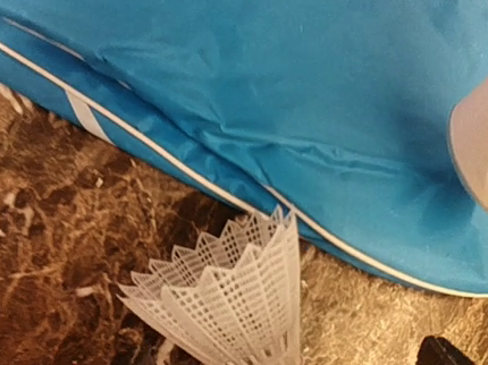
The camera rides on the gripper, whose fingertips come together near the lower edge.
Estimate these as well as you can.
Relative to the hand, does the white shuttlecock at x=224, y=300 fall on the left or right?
Left, I think.

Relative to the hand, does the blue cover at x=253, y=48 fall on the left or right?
Left, I think.

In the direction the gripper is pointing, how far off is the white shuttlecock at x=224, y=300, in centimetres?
About 1.5 centimetres.

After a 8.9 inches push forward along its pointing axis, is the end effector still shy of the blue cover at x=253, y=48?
No.

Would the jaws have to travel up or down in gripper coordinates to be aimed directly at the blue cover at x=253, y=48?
It's up in the gripper's frame.

